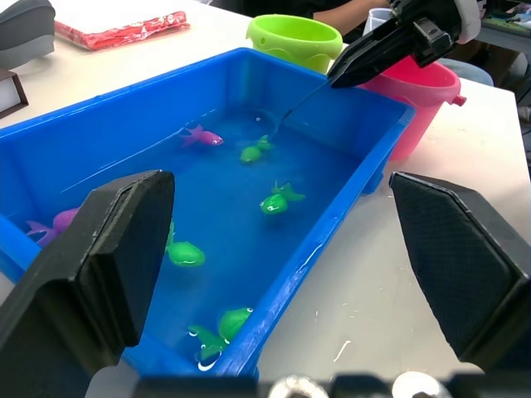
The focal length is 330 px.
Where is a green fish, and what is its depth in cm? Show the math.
Position in the image: (183, 253)
Edge pixels: (170, 258), (186, 242)
Span in the image = √((186 - 170)² + (258 - 242)²) = 23 px
Real span ≈ 1.4 cm
Distance = focal length × real span / span in the image = 330 × 1.4 / 23 = 20.1 cm
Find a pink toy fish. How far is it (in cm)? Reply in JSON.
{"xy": [61, 220], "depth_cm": 21.0}
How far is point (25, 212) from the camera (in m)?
0.210
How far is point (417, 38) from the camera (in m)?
0.236
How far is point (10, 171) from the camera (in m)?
0.195
